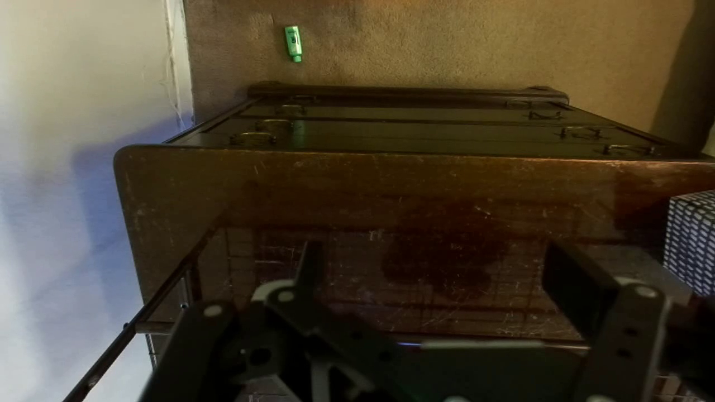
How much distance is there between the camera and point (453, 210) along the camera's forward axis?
22.58 inches

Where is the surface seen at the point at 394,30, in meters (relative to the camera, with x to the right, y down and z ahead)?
(0.102, -0.502, 1.193)

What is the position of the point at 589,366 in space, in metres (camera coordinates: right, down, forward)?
(0.044, 0.031, 0.078)

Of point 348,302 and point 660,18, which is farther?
point 660,18

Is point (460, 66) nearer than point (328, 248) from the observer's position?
No

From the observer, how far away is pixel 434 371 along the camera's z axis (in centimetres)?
7.8

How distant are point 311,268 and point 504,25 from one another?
1249 mm

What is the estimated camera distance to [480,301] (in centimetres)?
63.8

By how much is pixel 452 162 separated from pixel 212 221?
1.128 feet

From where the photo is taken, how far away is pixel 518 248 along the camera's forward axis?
0.60m

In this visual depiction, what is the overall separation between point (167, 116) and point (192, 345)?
3.755 ft

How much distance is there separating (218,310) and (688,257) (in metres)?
0.66

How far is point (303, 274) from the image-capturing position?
0.13 m

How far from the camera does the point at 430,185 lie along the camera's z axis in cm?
55.8

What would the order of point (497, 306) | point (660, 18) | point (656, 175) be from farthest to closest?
point (660, 18)
point (497, 306)
point (656, 175)

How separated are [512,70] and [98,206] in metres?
1.14

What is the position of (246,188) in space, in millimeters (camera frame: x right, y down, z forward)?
(-155, -20, 562)

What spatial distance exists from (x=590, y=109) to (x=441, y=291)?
3.152ft

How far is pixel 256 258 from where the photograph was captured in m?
0.61

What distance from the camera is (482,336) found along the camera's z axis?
0.66 m

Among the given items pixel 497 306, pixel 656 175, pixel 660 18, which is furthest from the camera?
pixel 660 18

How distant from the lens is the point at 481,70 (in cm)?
122.6

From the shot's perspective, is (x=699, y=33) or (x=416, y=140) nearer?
(x=416, y=140)
